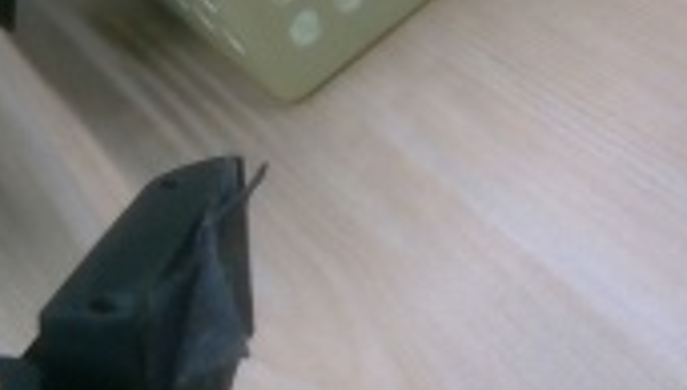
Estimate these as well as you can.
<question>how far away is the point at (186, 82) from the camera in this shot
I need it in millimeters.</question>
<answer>263 mm.</answer>
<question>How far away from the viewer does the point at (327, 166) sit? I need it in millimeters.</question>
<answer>225 mm.</answer>
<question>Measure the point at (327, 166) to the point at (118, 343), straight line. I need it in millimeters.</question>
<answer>159 mm.</answer>
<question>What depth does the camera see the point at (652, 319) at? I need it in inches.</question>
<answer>6.8 in.</answer>
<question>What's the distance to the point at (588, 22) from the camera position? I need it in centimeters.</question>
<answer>22.5 cm.</answer>
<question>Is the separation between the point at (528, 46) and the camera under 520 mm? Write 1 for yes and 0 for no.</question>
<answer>1</answer>
